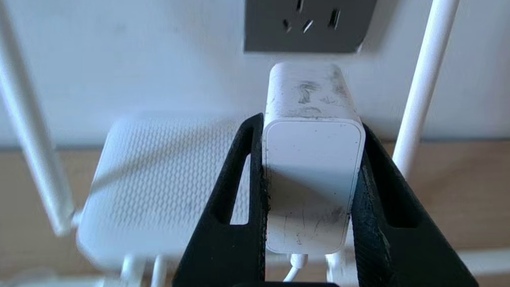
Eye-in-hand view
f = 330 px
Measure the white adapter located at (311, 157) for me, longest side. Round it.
7 cm

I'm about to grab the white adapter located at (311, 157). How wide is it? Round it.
3 cm

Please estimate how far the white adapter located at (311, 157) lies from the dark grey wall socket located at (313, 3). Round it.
16 cm

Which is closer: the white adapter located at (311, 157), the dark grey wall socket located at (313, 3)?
The white adapter

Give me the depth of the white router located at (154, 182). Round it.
25 cm

